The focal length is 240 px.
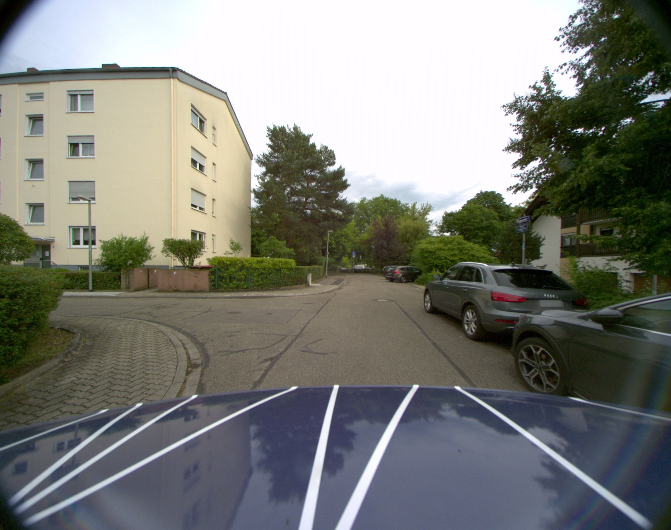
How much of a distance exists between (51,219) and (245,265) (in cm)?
1350

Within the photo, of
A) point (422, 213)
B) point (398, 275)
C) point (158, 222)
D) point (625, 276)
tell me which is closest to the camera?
point (625, 276)

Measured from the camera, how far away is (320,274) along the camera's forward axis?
64.5 ft

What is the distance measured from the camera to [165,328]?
19.8 ft

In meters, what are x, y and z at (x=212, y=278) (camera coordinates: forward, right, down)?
(11.44, -6.04, 0.54)

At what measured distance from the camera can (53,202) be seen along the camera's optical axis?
14.6 meters

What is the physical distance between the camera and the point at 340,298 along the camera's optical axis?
11.4 meters

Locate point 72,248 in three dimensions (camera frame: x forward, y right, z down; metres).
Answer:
(14.67, -16.48, -1.17)

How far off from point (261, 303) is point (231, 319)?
119 inches

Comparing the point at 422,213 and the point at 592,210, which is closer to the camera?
the point at 592,210

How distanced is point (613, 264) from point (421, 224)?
1269 inches

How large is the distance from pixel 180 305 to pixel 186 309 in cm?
107

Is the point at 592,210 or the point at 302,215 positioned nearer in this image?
the point at 592,210

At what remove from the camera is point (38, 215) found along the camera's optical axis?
51.4 ft

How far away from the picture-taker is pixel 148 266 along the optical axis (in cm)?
1437

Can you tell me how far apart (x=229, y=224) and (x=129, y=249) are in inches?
368

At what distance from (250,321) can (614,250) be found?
831 centimetres

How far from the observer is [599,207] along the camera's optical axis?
204 inches

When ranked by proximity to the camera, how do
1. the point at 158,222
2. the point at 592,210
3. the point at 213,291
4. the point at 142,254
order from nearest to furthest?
the point at 592,210 → the point at 213,291 → the point at 142,254 → the point at 158,222

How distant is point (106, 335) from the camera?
5118mm

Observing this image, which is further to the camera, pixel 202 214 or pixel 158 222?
pixel 202 214

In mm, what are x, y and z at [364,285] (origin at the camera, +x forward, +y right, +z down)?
(18645, 2163, 1406)

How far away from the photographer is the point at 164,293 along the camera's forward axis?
1131cm
